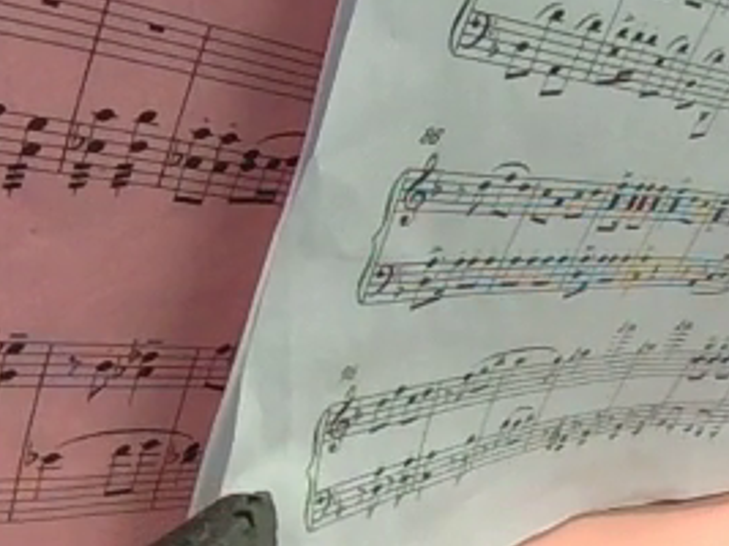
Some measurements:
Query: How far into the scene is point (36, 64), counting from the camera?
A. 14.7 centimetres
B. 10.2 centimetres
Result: A
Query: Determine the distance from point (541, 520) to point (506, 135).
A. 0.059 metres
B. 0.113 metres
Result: B
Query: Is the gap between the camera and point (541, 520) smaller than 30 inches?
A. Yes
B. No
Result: A
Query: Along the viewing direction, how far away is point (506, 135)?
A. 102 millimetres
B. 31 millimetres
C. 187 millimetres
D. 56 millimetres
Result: C
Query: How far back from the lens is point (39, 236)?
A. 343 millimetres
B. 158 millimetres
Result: B
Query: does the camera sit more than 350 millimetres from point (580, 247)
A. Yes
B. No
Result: B
